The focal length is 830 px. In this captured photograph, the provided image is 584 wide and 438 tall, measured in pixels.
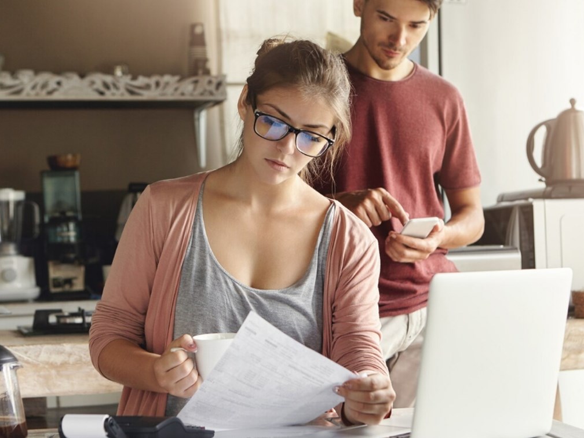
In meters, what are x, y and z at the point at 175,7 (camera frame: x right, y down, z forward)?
(-0.54, -0.99, 3.84)

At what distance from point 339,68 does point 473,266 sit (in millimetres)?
1183

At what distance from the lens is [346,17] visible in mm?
3932

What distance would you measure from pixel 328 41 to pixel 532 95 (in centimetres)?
118

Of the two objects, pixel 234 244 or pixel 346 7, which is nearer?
pixel 234 244

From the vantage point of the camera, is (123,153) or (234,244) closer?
(234,244)

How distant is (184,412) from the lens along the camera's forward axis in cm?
98

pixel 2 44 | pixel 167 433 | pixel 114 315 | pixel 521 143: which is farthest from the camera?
pixel 2 44

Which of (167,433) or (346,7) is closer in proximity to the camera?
(167,433)

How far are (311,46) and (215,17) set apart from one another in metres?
2.71

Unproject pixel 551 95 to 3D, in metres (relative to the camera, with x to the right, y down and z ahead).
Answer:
(0.95, -0.45, 3.05)

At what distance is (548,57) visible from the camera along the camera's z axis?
3036 mm

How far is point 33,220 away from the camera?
3.66 m

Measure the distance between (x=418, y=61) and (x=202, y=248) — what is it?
1.90 m

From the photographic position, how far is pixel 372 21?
1.82 meters

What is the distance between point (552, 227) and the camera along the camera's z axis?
7.97 ft

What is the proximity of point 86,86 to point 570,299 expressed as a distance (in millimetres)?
2050

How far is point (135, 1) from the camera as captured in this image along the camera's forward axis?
3.79 meters

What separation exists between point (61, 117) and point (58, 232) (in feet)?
1.99

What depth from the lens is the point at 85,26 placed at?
3.72 metres

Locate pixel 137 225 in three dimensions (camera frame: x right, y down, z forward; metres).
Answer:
(-0.24, 0.01, 1.26)

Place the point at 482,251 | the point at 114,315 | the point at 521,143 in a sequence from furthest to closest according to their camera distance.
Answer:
the point at 521,143, the point at 482,251, the point at 114,315

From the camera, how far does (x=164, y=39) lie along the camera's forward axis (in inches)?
151
